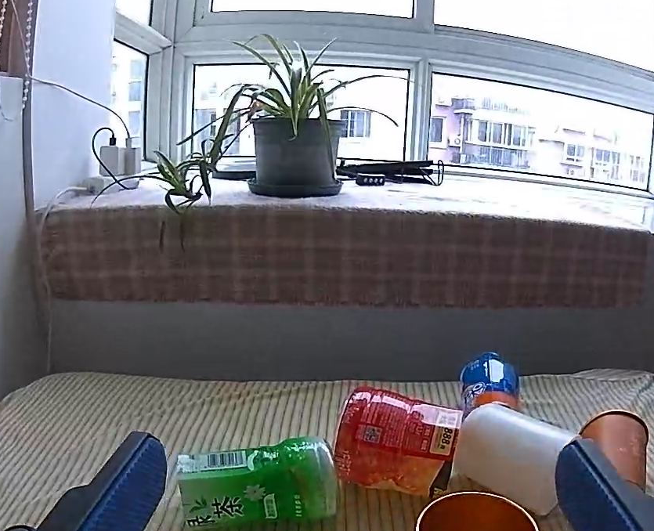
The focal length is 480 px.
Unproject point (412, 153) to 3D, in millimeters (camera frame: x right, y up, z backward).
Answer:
(240, 321, -1340)

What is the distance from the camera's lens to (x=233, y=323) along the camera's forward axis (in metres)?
0.64

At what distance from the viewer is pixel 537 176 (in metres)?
1.39

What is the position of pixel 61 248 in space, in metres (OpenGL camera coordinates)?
(-0.376, 0.030, -0.610)

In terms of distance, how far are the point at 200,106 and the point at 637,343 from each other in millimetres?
1219

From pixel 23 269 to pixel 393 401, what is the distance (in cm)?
54.2

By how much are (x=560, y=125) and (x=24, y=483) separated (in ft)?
5.13

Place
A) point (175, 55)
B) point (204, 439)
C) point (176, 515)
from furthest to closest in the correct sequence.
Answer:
point (175, 55) > point (204, 439) > point (176, 515)

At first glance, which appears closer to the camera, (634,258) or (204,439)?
(204,439)

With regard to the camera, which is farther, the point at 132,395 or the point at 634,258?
the point at 634,258

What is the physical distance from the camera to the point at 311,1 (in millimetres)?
1231

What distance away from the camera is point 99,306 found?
0.63 meters

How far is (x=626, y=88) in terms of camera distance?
1.29 metres

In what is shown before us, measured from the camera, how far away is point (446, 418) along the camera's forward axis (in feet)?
1.14

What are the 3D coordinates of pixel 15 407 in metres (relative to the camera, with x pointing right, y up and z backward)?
(-0.363, -0.154, -0.455)

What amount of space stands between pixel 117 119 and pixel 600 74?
1373 millimetres

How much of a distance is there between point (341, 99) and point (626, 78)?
0.94m

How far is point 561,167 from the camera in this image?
1.39 meters

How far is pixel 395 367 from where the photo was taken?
2.175 ft

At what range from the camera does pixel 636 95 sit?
128.8 centimetres

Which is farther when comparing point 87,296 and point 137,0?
point 137,0

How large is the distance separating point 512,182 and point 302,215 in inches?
33.66

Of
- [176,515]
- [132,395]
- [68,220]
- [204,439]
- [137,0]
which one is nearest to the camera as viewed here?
[176,515]
